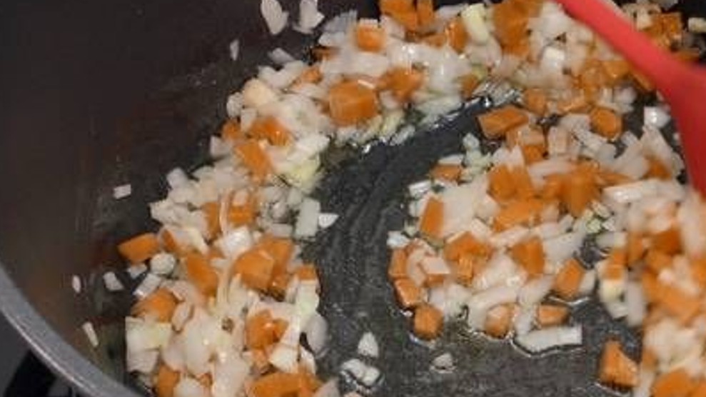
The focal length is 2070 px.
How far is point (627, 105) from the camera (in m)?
0.733
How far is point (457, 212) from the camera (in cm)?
69.6
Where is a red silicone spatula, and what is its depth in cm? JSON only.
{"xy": [680, 84], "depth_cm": 65.4}
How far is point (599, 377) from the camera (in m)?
0.653
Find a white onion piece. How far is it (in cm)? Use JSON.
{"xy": [551, 338], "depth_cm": 66.2}
